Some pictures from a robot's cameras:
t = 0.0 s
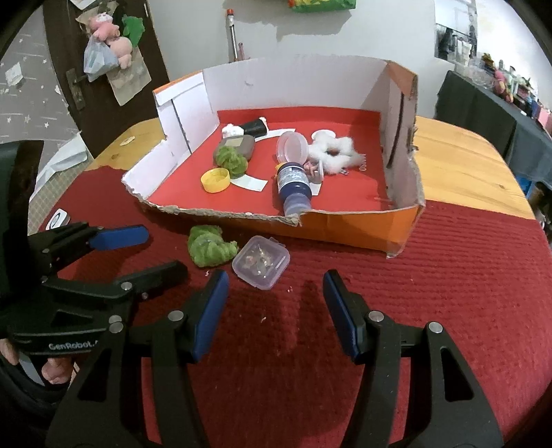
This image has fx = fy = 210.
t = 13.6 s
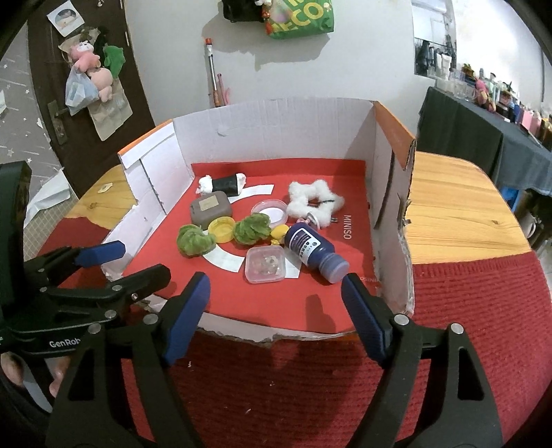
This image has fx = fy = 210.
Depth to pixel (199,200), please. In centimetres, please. 25.2
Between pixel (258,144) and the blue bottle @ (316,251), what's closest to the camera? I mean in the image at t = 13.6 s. blue bottle @ (316,251)
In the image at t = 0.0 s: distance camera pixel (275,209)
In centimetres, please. 18.6
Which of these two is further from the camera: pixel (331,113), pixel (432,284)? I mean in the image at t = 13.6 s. pixel (331,113)
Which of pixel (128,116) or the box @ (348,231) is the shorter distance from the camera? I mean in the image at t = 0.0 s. box @ (348,231)
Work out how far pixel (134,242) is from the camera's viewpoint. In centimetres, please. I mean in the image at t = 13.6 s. 21.9
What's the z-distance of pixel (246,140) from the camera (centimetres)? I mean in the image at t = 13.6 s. 27.0
